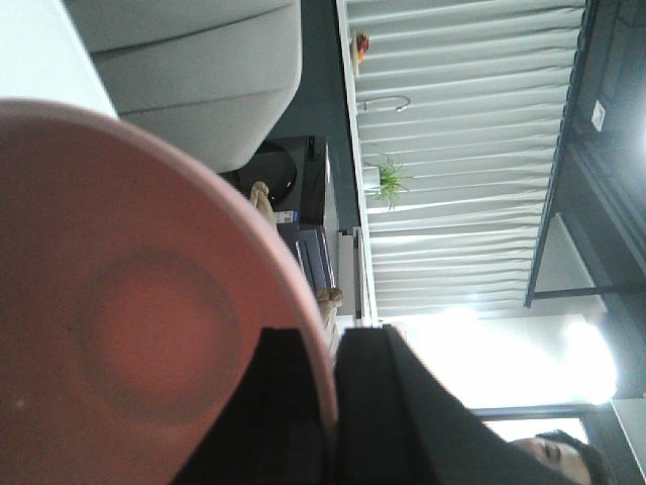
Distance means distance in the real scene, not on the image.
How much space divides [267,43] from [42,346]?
0.95 meters

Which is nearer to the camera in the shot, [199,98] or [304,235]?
[199,98]

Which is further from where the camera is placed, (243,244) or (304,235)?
(304,235)

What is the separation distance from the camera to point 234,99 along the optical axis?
1034mm

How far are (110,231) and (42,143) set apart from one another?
0.112ft

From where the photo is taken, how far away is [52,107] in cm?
10.2

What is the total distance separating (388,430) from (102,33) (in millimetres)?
1025

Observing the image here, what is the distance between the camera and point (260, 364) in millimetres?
93

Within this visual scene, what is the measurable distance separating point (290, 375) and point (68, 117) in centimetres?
6.8

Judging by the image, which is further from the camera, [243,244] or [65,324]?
[65,324]

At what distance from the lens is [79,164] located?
0.12m

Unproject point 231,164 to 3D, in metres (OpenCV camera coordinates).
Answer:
(-0.178, -0.134, 1.003)

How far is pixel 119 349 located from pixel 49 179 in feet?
0.19

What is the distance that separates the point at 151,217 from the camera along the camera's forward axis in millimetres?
137

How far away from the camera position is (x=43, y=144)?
115 mm

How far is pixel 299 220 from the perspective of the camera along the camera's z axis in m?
1.80

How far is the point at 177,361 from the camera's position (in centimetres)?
15.3

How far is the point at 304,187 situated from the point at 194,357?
180.6 cm

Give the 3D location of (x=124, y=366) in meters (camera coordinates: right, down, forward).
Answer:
(-0.060, 0.042, 0.155)

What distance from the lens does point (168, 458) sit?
14.9cm

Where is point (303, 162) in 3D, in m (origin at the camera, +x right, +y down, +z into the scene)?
(-0.068, -0.287, 2.073)

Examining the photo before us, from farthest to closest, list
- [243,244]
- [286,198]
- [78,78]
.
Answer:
[286,198], [78,78], [243,244]

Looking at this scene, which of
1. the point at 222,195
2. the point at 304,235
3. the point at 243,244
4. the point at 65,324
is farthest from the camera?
the point at 304,235
